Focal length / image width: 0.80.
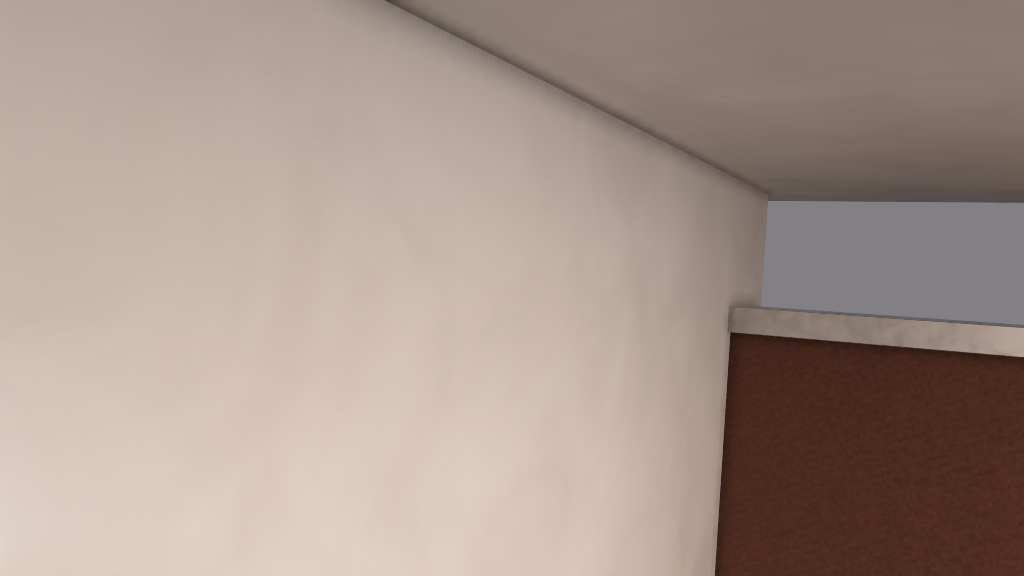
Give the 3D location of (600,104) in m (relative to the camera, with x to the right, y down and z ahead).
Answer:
(0.151, -0.313, 1.409)

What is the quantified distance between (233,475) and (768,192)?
2.101 metres

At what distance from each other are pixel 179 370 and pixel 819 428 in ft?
6.031

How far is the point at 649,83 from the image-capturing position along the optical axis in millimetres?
1240

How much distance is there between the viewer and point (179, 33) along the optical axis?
27.38 inches

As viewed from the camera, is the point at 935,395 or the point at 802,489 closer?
the point at 935,395

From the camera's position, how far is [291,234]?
82.1 cm

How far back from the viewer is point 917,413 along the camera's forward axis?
2.050 m

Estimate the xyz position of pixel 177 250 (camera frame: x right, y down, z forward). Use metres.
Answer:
(-0.286, -0.032, 0.707)

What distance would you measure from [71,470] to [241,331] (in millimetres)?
190

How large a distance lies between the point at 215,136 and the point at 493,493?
67.9 centimetres

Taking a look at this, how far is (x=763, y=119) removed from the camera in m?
1.452

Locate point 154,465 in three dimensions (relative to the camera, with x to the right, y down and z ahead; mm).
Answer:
(-303, 150, 700)

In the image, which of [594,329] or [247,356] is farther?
[594,329]

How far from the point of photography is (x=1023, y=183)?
2.030 metres

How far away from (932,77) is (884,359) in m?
1.145

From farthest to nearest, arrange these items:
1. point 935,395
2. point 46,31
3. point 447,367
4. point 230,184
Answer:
point 935,395 → point 447,367 → point 230,184 → point 46,31

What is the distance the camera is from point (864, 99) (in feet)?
4.132

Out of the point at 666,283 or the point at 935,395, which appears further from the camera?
the point at 935,395

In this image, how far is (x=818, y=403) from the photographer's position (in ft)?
7.106

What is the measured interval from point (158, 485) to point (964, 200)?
242.6 centimetres

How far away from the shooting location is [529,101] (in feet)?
4.015

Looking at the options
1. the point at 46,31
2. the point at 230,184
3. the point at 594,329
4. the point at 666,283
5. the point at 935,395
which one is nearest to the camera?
the point at 46,31
